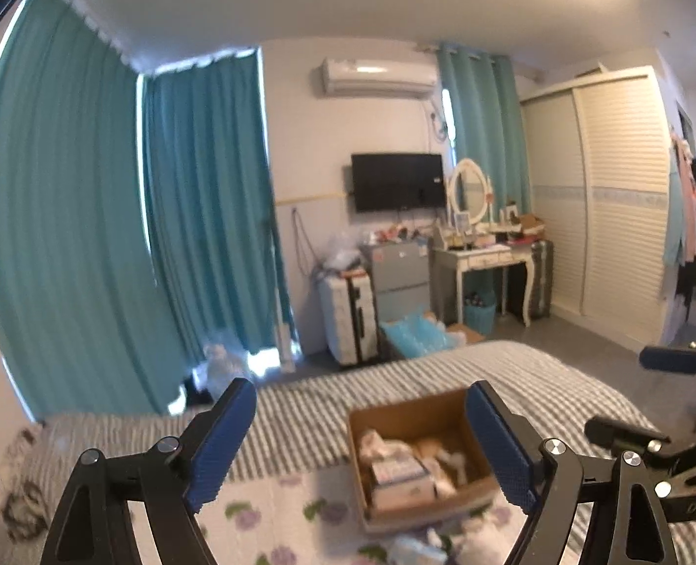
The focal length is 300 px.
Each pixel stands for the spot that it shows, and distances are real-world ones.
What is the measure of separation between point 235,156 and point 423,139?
136.8 centimetres

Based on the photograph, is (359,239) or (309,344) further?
(309,344)

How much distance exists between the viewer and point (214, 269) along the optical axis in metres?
1.980

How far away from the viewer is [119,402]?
1030 millimetres

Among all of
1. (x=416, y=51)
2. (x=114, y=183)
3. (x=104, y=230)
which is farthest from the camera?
(x=416, y=51)

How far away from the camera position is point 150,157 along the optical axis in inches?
65.02

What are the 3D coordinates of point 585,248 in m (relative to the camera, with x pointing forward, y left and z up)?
(1.848, -1.853, 0.307)

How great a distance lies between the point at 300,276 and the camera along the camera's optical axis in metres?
2.119

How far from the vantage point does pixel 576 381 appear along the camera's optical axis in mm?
512

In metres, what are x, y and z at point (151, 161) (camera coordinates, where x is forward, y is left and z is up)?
(1.661, 1.351, 0.859)

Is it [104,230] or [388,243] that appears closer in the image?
[104,230]

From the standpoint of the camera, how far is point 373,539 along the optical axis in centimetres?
31.0

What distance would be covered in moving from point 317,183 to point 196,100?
112.8cm

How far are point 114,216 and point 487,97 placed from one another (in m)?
2.806

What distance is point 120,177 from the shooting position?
1.336m

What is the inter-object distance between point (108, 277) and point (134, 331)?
1.118 feet

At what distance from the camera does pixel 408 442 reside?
476mm

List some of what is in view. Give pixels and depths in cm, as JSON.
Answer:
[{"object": "little pack", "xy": [417, 557], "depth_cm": 24.8}]
